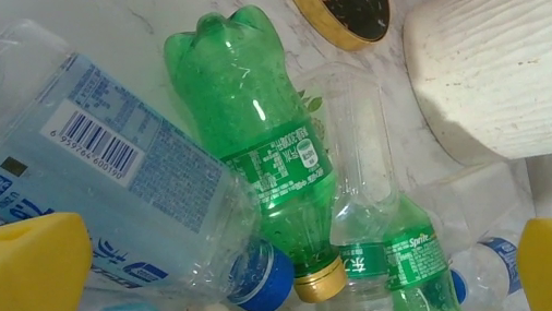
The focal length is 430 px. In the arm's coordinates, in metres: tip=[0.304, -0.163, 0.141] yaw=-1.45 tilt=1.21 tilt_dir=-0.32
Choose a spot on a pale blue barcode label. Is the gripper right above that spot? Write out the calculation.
Pale blue barcode label: at (94, 163)
Where the gripper would land: (116, 267)
Offset right in the picture ~ -0.021 m
Offset up in the picture ~ 0.029 m
Picture right, in the arm's axes = (cos(yaw), sin(yaw)) = (cos(-1.45), sin(-1.45)) = (0.121, -0.993)
Picture up, in the arm's axes = (-sin(yaw), cos(yaw)) = (0.993, 0.121)
Move = offset right * picture right + offset up * picture up = -0.021 * (0.121, -0.993) + 0.029 * (0.993, 0.121) = (0.026, 0.024) m
Target = tip + move = (0.304, -0.163) + (0.026, 0.024) = (0.330, -0.139) m
Distance to move = sqrt(0.026**2 + 0.024**2) = 0.035 m
Lined up (within 0.02 m)? 0.035 >= 0.02, so no
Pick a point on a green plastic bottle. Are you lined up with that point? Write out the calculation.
Green plastic bottle: at (252, 118)
Where the gripper would land: (116, 267)
Offset right in the picture ~ 0.050 m
Offset up in the picture ~ 0.074 m
Picture right, in the arm's axes = (cos(yaw), sin(yaw)) = (cos(-1.45), sin(-1.45)) = (0.121, -0.993)
Picture up, in the arm's axes = (-sin(yaw), cos(yaw)) = (0.993, 0.121)
Move = offset right * picture right + offset up * picture up = 0.050 * (0.121, -0.993) + 0.074 * (0.993, 0.121) = (0.080, -0.041) m
Target = tip + move = (0.304, -0.163) + (0.080, -0.041) = (0.384, -0.204) m
Distance to move = sqrt(0.080**2 + (-0.041)**2) = 0.090 m
Lined up (within 0.02 m)? 0.090 >= 0.02, so no
